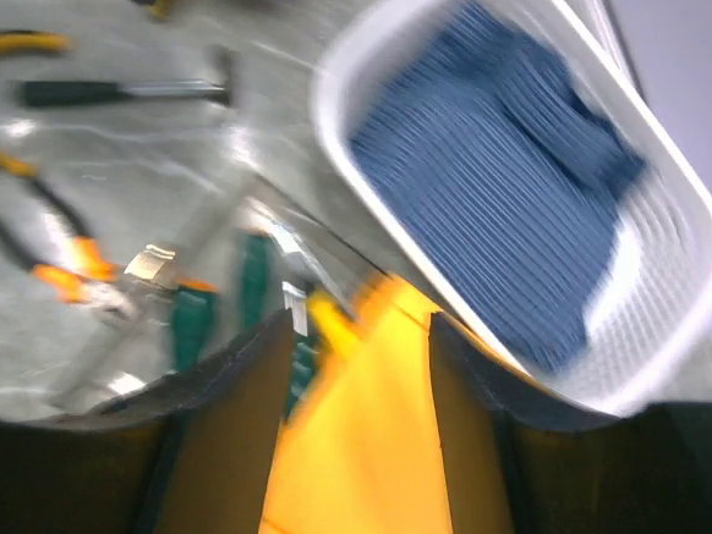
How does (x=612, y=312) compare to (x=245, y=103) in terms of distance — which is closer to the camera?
(x=245, y=103)

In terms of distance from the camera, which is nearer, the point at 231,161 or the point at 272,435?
the point at 272,435

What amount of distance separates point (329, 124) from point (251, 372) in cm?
25.9

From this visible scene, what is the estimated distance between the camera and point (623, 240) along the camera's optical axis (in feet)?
1.48

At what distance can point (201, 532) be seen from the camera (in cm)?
7.9

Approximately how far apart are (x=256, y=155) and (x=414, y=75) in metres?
0.15

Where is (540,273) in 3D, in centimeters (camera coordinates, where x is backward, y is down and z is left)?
(-38.8, 0.5, -15.1)

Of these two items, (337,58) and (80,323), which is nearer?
(337,58)

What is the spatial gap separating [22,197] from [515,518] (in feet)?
1.39

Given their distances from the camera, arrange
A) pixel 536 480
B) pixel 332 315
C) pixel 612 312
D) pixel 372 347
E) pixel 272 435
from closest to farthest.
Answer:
pixel 536 480 → pixel 272 435 → pixel 372 347 → pixel 332 315 → pixel 612 312

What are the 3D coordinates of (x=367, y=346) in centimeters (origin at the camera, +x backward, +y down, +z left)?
(-26.9, 4.4, -0.7)

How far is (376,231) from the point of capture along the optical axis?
42.7 centimetres

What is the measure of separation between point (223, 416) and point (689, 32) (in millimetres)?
529

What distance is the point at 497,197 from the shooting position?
0.40 metres

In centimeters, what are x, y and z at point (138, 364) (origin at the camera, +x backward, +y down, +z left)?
(-38.1, 7.6, 16.9)

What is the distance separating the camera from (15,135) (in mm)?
375

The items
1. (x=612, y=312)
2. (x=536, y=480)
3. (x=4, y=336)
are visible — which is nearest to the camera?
(x=536, y=480)

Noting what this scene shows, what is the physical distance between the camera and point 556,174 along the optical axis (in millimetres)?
422

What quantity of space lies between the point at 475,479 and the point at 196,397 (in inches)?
1.93

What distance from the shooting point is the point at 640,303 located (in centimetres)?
42.7

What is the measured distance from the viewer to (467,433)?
8.6 cm

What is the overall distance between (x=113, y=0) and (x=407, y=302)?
1.153 ft

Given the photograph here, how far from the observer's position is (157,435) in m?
0.06
